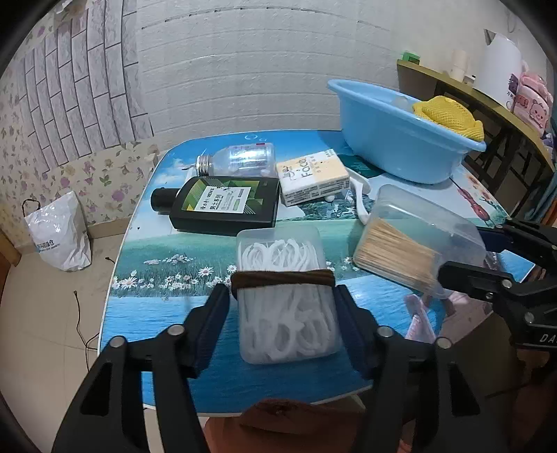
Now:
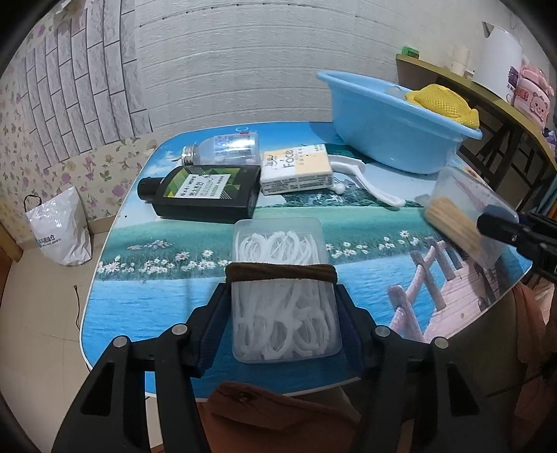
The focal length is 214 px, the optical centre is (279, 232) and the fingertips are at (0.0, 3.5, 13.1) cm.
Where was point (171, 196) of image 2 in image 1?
[190, 209]
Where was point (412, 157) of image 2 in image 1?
[418, 168]
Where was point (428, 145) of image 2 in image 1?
[434, 156]
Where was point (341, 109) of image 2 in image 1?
[350, 119]
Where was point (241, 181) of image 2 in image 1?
[262, 194]
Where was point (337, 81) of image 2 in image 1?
[347, 92]
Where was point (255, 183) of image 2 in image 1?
[276, 196]
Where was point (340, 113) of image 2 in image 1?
[349, 122]
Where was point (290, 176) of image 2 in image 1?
[310, 185]
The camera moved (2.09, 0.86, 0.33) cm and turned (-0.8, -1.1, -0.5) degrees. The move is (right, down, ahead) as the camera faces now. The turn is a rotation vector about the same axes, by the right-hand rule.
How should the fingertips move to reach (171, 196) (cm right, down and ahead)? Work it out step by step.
In image 1: (190, 209)
Lens distortion: too large to triangulate
Depth ≈ 16.0 cm
Right of the camera ≈ -9.0 cm
Down from the camera ≈ -3.0 cm
Offset = (right, down, depth) - fingertips = (-9.0, -3.0, 16.0) - (0.0, 3.5, 13.1) = (-9.0, -6.5, 2.9) cm
Is that point where the fingertips would close? no
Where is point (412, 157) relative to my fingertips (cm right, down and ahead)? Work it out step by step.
In image 1: (418, 168)
Lens distortion: too large to triangulate
Depth ≈ 20.5 cm
Right of the camera ≈ 15.7 cm
Down from the camera ≈ -8.8 cm
Offset = (right, down, depth) - fingertips = (15.7, -8.8, 20.5) - (0.0, 3.5, 13.1) = (15.7, -12.3, 7.4) cm
Is that point where the fingertips would close? no
